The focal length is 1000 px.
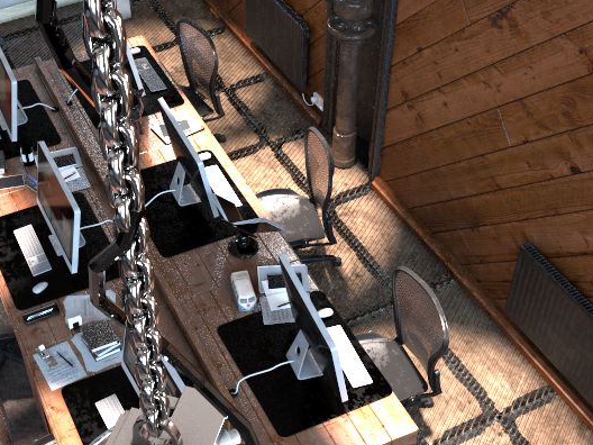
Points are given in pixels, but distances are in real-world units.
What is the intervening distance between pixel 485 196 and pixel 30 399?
3157 millimetres

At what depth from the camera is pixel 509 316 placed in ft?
21.2

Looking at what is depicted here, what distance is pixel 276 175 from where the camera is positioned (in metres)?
7.78

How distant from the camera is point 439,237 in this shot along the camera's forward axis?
713 cm

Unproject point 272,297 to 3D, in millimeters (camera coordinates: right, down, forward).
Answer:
(-143, 439, 5834)

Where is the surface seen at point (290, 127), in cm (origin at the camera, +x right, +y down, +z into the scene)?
(-6, -77, 822)

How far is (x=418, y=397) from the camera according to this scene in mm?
5735

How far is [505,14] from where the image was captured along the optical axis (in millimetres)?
5674

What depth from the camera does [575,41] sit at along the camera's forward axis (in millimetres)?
5244

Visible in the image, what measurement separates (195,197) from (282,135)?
6.09ft

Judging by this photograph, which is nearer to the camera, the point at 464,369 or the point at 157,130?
the point at 464,369

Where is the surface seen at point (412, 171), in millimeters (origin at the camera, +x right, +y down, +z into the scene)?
(817, -358, 7168)

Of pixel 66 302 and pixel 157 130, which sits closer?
pixel 66 302

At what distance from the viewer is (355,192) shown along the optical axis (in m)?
7.66

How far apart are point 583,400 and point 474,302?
1025 millimetres

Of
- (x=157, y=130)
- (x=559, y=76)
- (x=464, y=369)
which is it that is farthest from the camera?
(x=157, y=130)

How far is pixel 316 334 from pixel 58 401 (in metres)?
1.46

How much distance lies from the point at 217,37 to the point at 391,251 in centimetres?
306

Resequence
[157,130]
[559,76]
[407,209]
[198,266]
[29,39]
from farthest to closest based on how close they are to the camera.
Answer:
[29,39]
[407,209]
[157,130]
[198,266]
[559,76]

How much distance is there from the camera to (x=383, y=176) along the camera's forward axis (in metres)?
7.59

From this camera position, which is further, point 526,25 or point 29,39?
point 29,39

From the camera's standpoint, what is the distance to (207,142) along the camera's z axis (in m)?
6.89

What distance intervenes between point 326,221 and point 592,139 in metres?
1.81
